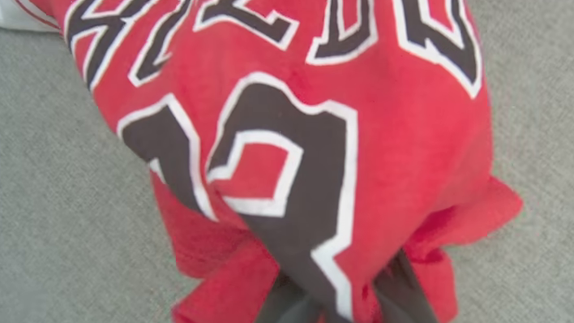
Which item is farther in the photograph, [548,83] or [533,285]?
[548,83]

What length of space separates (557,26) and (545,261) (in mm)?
115

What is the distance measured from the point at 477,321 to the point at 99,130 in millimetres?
198

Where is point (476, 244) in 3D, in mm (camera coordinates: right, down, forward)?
(81, 35, 160)

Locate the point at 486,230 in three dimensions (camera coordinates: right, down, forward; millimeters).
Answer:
(77, 27, 146)

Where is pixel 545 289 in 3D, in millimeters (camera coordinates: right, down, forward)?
(107, 53, 151)

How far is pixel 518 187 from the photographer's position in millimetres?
164

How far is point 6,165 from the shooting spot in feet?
0.72

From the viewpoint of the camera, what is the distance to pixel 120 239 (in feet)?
0.64

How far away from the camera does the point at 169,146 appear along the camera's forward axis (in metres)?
0.11

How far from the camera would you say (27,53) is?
23.2cm

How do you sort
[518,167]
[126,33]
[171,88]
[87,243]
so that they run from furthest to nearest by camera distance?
[87,243] → [518,167] → [126,33] → [171,88]

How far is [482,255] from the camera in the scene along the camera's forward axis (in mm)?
159

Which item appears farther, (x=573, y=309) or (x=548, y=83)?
(x=548, y=83)

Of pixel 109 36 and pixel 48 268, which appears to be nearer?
pixel 109 36

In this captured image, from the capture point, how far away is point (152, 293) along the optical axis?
7.26 inches

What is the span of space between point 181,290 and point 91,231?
0.180 ft

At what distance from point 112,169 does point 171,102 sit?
10.9 centimetres

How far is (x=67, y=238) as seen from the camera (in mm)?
201

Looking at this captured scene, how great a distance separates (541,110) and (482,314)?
0.315ft

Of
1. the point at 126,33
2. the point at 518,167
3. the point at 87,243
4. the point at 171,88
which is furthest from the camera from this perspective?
the point at 87,243

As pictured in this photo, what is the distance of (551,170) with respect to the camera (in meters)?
0.16
